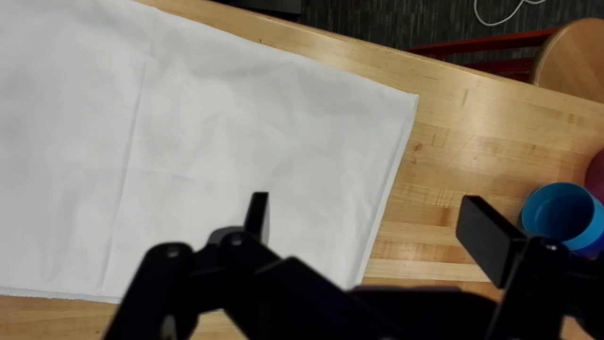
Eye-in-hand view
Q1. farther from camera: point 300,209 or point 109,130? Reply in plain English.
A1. That's point 300,209.

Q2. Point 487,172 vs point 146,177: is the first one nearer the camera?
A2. no

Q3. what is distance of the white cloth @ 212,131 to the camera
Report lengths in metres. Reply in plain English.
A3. Maybe 0.368m.

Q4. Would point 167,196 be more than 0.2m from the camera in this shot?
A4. yes

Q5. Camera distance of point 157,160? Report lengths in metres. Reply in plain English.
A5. Around 0.358m.

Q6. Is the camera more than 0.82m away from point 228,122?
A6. no

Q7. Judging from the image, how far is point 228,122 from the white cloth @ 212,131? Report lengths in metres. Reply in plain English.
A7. Somewhere around 0.019m.

